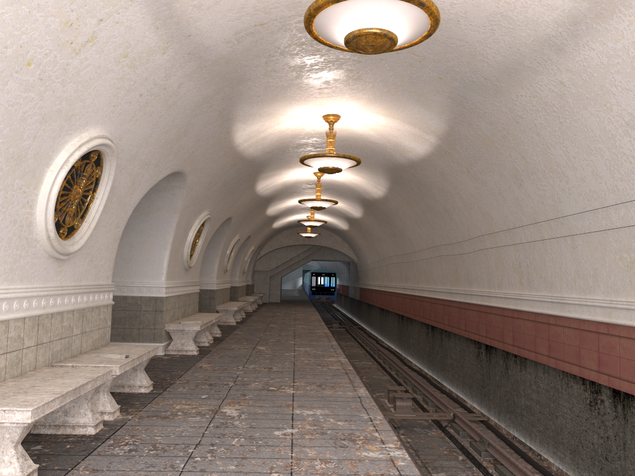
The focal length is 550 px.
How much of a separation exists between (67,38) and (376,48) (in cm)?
217

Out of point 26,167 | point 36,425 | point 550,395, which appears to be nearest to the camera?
point 26,167

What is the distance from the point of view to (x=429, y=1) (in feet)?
12.3

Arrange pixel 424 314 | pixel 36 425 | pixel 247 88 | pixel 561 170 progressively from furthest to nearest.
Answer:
pixel 424 314 > pixel 247 88 > pixel 561 170 > pixel 36 425

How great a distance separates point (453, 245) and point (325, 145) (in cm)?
333

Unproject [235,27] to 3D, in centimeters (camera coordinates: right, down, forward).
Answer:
(-79, -201, 526)

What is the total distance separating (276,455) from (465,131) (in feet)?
17.0

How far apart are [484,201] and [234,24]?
518cm

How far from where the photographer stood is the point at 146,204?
8990 mm

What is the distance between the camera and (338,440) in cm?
463

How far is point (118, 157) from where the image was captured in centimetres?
569

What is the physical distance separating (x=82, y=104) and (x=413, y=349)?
13.1 metres

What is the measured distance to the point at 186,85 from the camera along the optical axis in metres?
5.83

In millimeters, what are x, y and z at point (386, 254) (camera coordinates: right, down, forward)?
(2420, 575, 19246)

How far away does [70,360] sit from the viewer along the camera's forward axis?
17.3ft

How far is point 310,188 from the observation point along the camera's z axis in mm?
16136

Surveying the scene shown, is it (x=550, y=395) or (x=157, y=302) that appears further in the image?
(x=157, y=302)

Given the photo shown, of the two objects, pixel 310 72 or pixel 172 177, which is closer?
pixel 310 72

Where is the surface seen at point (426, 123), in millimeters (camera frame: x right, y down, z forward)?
(1611, -1702, 8138)

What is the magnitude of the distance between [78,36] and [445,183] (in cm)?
718

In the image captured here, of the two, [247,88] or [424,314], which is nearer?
[247,88]

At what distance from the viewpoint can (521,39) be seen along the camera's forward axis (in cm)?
508

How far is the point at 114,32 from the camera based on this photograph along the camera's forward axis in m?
4.15
